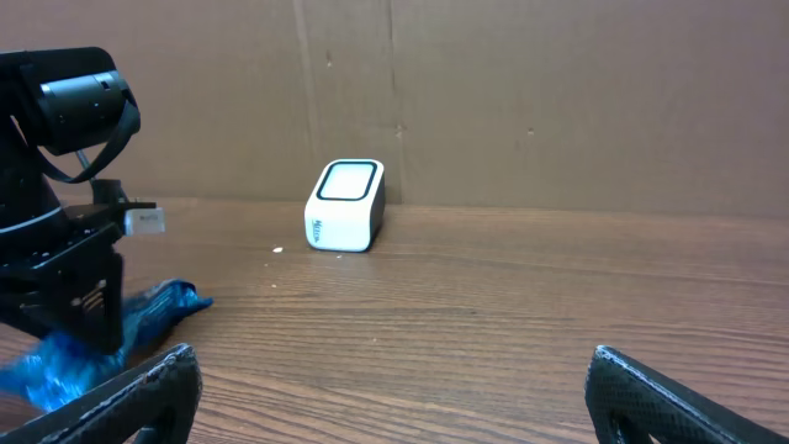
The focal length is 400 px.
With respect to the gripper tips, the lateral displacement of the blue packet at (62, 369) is twenty-five centimetres left.
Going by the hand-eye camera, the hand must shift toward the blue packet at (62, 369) down.
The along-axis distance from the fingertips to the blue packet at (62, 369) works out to sixteen centimetres.
